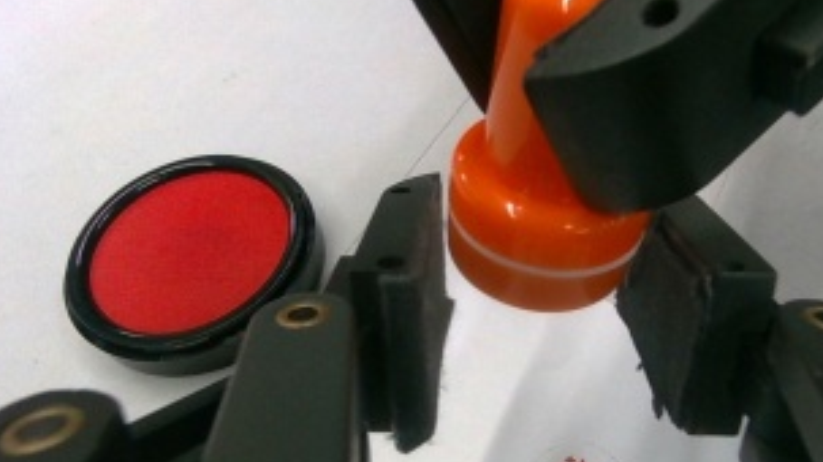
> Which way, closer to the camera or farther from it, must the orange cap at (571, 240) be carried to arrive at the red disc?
Farther
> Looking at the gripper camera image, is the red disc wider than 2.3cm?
Yes
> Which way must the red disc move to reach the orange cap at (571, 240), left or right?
Right
